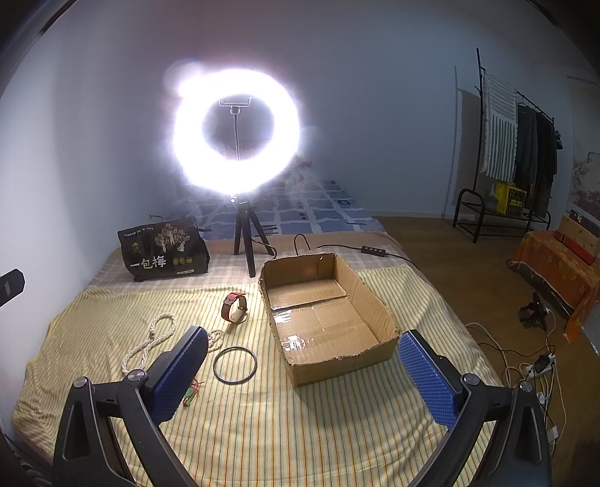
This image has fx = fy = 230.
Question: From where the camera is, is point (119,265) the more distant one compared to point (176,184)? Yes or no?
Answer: No.

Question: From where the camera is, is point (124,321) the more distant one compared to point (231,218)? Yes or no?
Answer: No.

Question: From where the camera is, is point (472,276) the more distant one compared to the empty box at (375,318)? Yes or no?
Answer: Yes.

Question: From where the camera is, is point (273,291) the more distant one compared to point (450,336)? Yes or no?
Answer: Yes.

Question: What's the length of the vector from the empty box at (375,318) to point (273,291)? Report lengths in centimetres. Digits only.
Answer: 21.6

